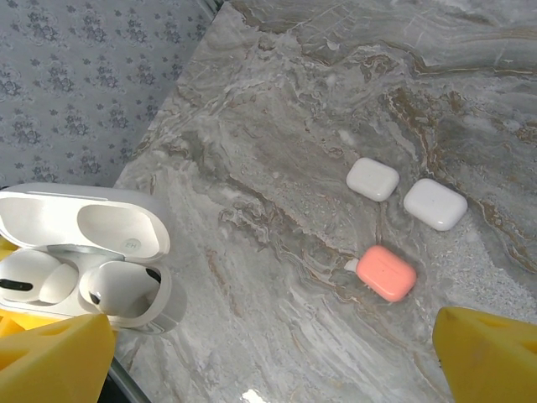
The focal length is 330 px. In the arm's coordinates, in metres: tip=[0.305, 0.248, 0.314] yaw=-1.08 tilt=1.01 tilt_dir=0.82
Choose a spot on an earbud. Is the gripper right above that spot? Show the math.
Earbud: pixel (34, 276)
Spot straight below the gripper: (406, 354)
Gap right in the image ≈ -0.061 m
Gap up in the image ≈ 0.013 m
Image right, in the arm's axes = (cos(yaw), sin(yaw)) = (cos(-1.08), sin(-1.08)) = (0.471, -0.882)
Image up, in the arm's axes = (-sin(yaw), cos(yaw)) = (0.882, 0.471)
Move = gap right × image right + gap up × image up = -0.061 × (0.471, -0.882) + 0.013 × (0.882, 0.471) = (-0.017, 0.060) m
Target = tip + move = (0.305, 0.248) + (-0.017, 0.060) = (0.288, 0.308) m
Length of the move = √((-0.017)² + 0.060²) = 0.062 m
Lined up (within 0.02 m)? 0.062 ≥ 0.02, so no
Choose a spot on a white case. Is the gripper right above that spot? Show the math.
White case: pixel (109, 222)
Spot straight below the gripper: (406, 354)
Gap right in the image ≈ -0.040 m
Gap up in the image ≈ 0.028 m
Image right, in the arm's axes = (cos(yaw), sin(yaw)) = (cos(-1.08), sin(-1.08)) = (0.471, -0.882)
Image up, in the arm's axes = (-sin(yaw), cos(yaw)) = (0.882, 0.471)
Move = gap right × image right + gap up × image up = -0.040 × (0.471, -0.882) + 0.028 × (0.882, 0.471) = (0.006, 0.048) m
Target = tip + move = (0.305, 0.248) + (0.006, 0.048) = (0.311, 0.296) m
Length of the move = √(0.006² + 0.048²) = 0.048 m
Lined up (within 0.02 m)? 0.048 ≥ 0.02, so no
